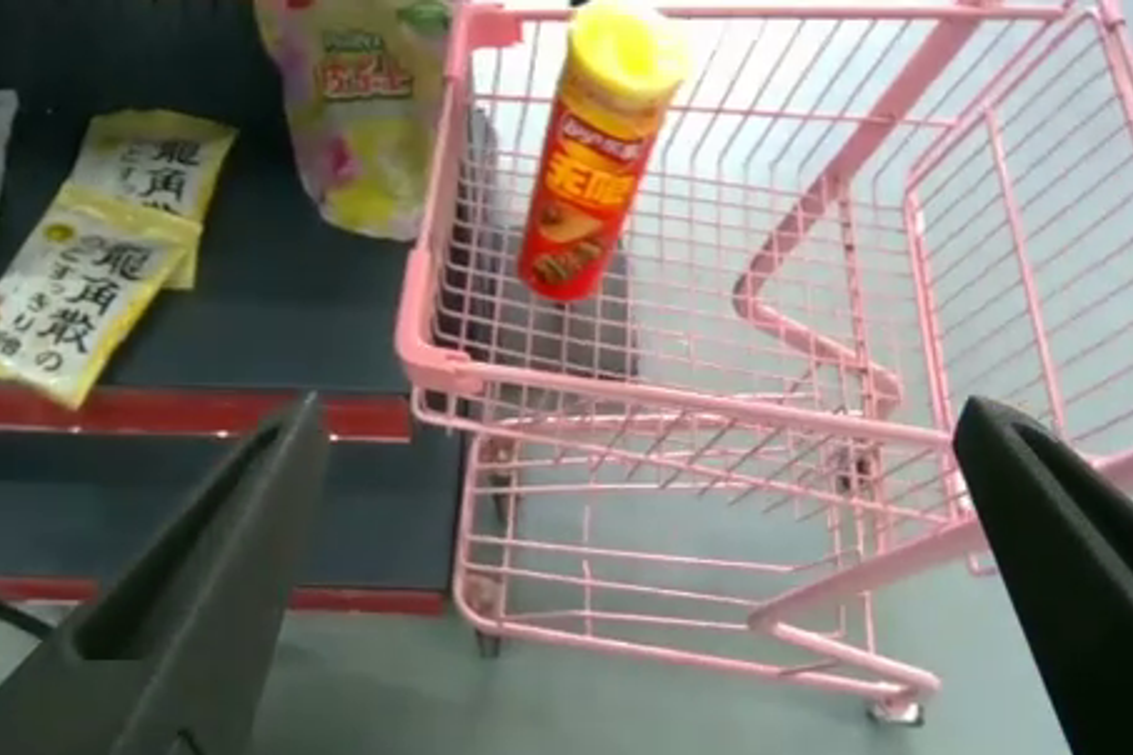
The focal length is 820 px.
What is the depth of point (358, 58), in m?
0.636
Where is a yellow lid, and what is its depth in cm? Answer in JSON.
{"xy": [631, 46], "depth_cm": 43.8}
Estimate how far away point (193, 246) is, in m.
0.709
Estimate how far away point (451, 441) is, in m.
1.070
